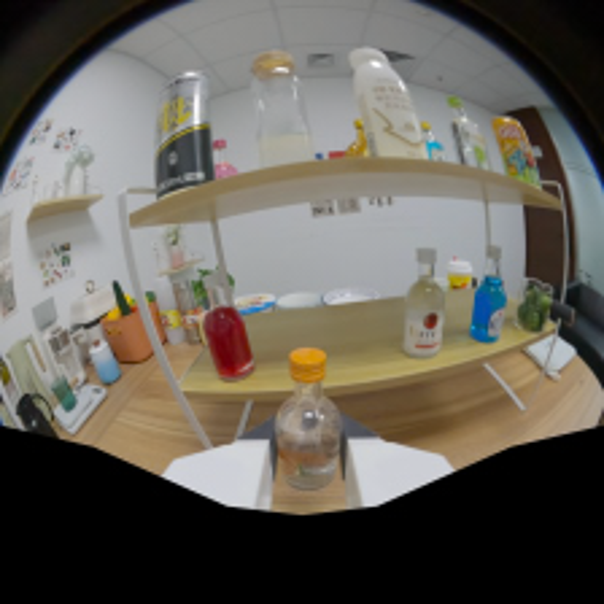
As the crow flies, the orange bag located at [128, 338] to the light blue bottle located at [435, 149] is 31.5 in.
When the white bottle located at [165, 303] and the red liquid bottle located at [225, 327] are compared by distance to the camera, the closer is the red liquid bottle.
